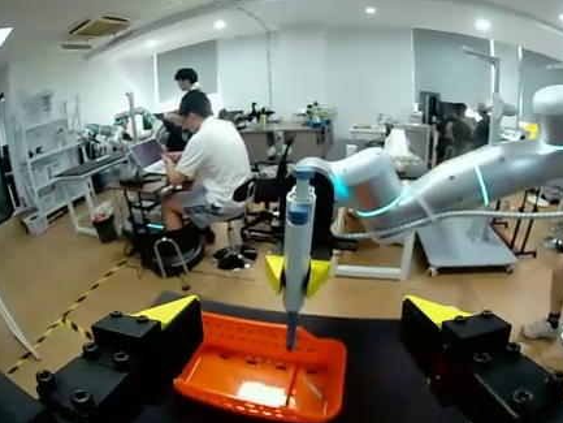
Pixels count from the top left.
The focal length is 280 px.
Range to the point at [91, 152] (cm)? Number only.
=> 391.3
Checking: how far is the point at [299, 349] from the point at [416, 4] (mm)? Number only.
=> 4054
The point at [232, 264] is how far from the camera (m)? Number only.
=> 2.122
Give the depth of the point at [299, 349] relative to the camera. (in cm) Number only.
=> 44.4
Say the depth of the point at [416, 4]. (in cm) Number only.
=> 256.8
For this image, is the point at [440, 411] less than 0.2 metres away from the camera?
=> Nope
